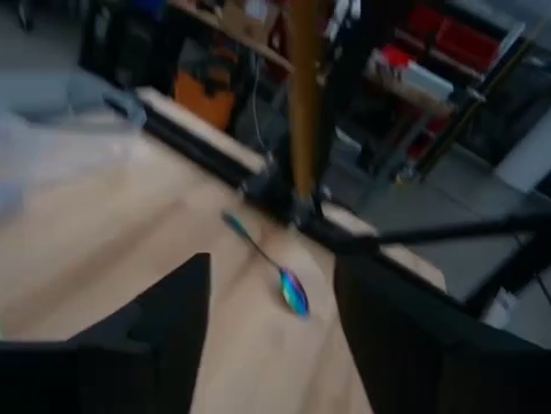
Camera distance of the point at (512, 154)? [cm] ~528.8 centimetres
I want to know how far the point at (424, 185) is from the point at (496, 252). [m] ~0.992 metres
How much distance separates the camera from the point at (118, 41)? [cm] ~269.4 centimetres
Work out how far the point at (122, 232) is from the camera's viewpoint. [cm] ~45.1 centimetres
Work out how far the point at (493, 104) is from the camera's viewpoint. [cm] ~518.7 centimetres
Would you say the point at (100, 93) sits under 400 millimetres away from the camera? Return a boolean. False
